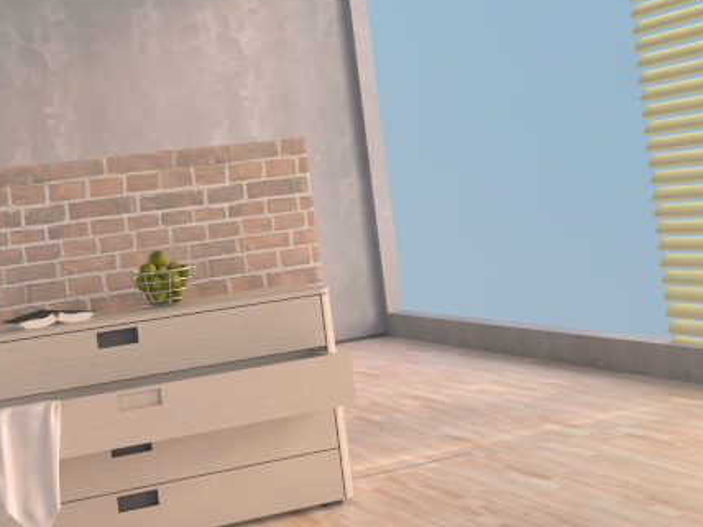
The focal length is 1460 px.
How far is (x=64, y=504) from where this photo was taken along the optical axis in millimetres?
3901

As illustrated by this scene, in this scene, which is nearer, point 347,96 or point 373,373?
point 373,373

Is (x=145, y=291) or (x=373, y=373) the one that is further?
(x=373, y=373)

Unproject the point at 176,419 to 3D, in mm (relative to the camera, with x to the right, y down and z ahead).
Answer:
(-434, 391, 3777)

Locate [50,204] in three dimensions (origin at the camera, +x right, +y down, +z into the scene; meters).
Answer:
(-0.86, -0.17, 4.33)

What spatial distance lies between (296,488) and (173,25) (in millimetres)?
4549

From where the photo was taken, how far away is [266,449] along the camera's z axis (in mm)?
4071

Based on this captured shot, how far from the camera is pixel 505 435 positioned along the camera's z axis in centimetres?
485

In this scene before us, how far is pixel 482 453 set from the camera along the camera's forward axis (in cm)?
460

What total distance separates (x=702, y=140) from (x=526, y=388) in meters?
1.30

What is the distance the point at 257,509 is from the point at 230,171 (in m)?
1.05

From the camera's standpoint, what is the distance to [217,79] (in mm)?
8224

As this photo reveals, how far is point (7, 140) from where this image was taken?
787 centimetres

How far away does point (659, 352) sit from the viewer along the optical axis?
5579 millimetres

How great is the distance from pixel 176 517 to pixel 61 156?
4294 millimetres

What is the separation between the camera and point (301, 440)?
13.5 feet

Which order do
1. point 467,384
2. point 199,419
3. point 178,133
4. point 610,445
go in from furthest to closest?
point 178,133
point 467,384
point 610,445
point 199,419

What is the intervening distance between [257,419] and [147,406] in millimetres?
282

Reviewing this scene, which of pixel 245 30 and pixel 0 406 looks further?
pixel 245 30

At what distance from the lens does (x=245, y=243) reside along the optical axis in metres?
4.52

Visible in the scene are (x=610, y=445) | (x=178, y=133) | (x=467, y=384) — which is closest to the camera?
(x=610, y=445)

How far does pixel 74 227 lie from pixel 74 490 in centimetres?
82

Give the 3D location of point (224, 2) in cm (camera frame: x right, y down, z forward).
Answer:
(-70, -146, 823)
